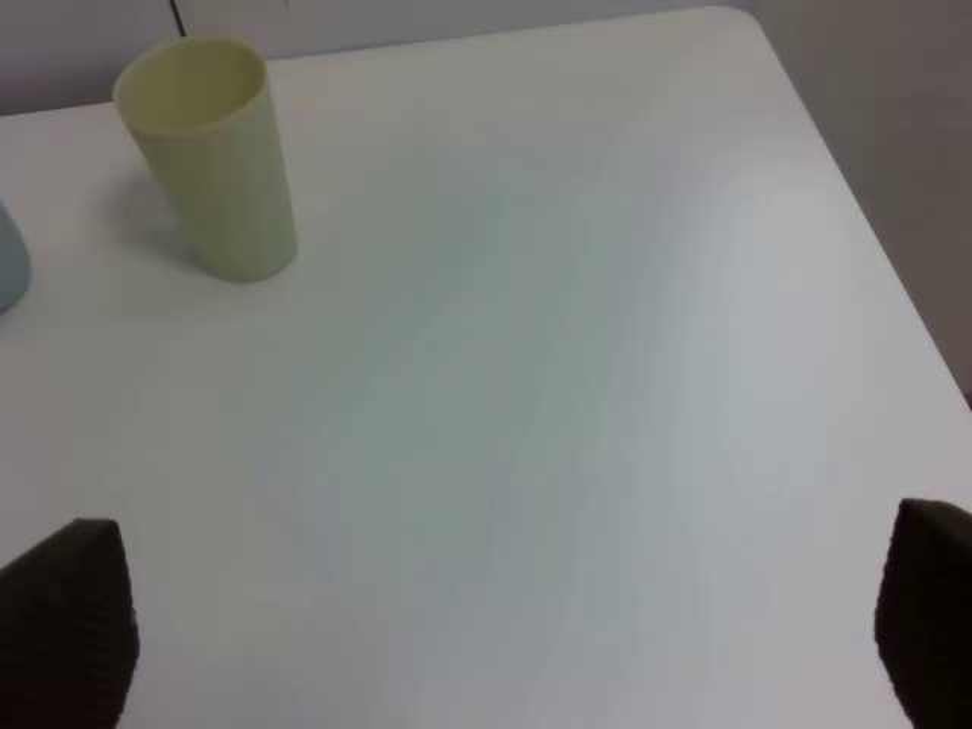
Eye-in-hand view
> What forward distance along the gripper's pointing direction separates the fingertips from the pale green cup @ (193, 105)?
Looks like 418 millimeters.
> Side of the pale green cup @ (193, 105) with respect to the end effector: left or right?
For the pale green cup @ (193, 105), it's left.
